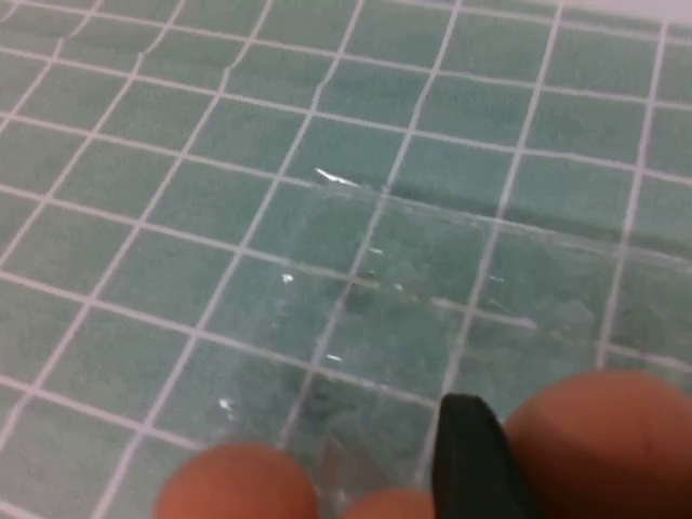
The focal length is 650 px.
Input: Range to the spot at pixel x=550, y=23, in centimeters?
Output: 31.9 cm
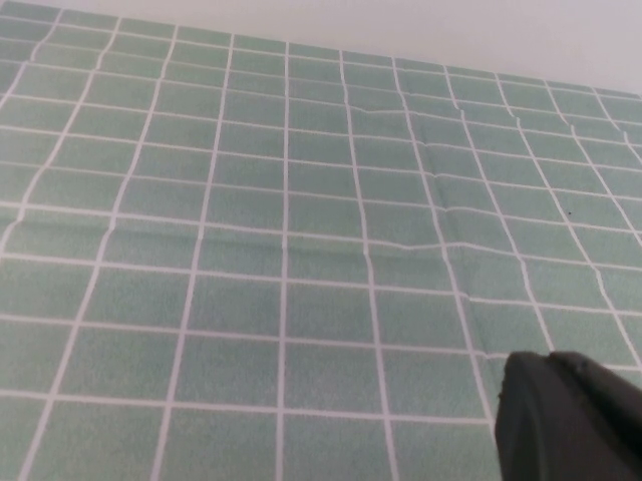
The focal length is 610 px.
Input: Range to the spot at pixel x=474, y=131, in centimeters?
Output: 56.9 cm
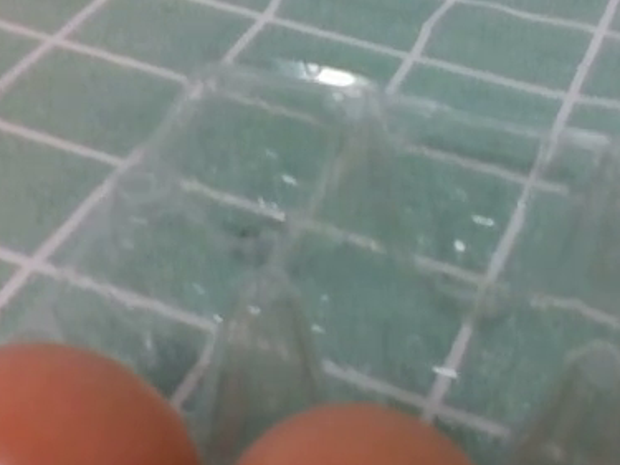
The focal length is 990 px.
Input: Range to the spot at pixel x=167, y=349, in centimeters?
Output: 21.2 cm
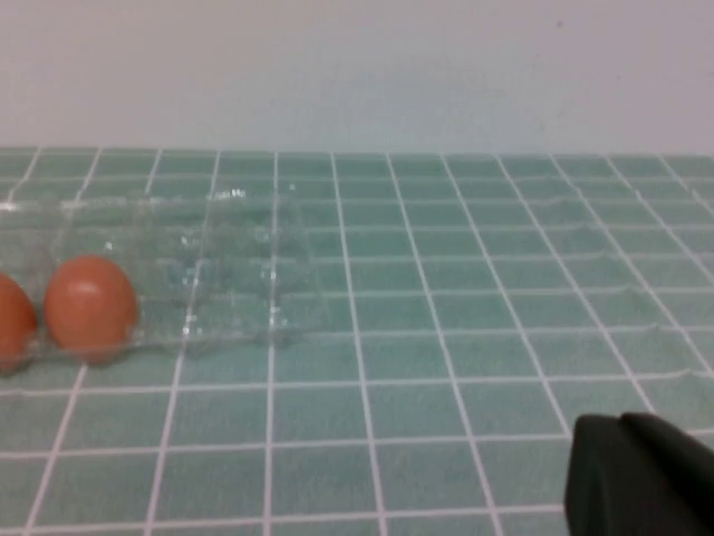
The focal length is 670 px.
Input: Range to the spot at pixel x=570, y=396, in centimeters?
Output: 36.0 cm
